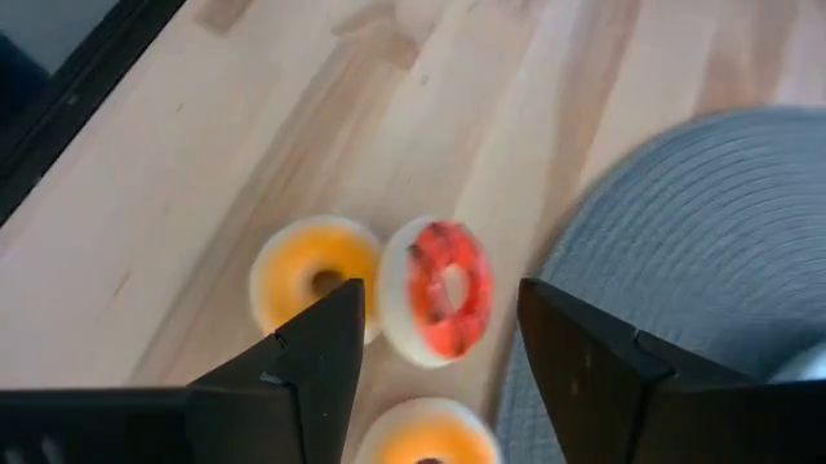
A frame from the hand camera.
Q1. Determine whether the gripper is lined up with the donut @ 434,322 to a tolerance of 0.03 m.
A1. yes

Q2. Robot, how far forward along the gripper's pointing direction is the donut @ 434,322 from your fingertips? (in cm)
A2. Looks like 1 cm.

